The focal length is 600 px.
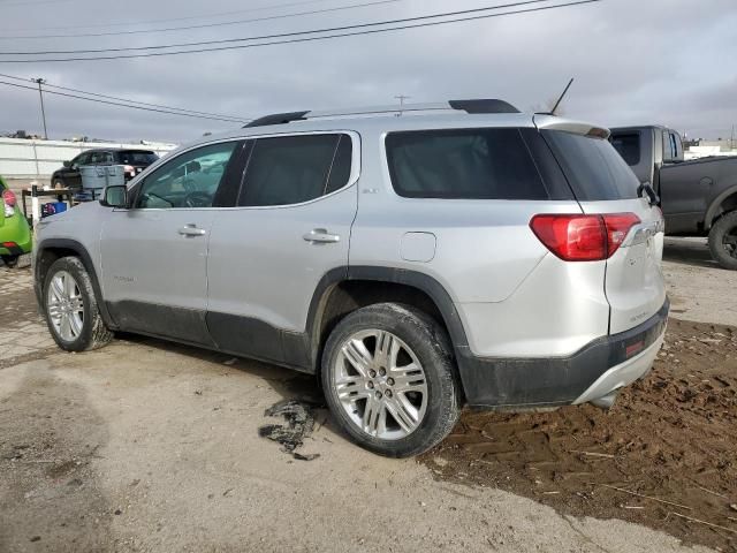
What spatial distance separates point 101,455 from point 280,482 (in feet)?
3.47

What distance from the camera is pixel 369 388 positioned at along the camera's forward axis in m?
3.29

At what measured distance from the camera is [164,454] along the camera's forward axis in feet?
11.0

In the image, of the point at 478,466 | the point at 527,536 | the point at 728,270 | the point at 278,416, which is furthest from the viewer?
the point at 728,270

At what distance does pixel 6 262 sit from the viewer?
30.6 feet

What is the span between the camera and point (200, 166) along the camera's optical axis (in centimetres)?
432

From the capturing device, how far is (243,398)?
4105 mm

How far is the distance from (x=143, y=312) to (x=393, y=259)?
228 centimetres

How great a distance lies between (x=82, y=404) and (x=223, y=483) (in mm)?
1533

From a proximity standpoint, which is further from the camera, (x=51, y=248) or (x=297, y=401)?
(x=51, y=248)

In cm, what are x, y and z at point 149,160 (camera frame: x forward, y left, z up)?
(2023, 734, 387)

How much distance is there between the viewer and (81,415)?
152 inches

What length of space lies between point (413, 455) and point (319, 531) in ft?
2.37

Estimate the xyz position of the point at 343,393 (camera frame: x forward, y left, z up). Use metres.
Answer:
(3.38, 0.14, -0.65)

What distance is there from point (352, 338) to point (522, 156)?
1291 millimetres

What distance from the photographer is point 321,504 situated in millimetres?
2871

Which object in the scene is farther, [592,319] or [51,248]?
[51,248]

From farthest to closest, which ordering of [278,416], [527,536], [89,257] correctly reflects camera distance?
[89,257]
[278,416]
[527,536]

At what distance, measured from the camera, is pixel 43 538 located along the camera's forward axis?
261cm

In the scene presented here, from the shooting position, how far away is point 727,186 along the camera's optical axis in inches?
336

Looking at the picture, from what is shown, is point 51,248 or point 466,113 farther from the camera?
point 51,248

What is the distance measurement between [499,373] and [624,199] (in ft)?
3.67

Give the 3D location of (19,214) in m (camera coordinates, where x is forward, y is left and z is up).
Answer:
(8.77, 5.07, 0.89)
